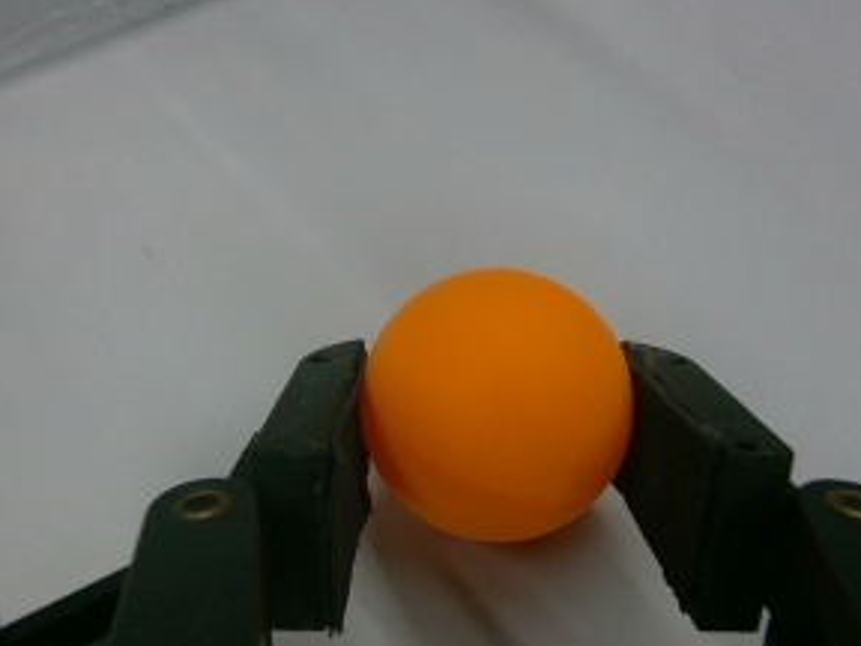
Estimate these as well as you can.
The orange ball at 497,387 width in mm?
Answer:
33 millimetres.
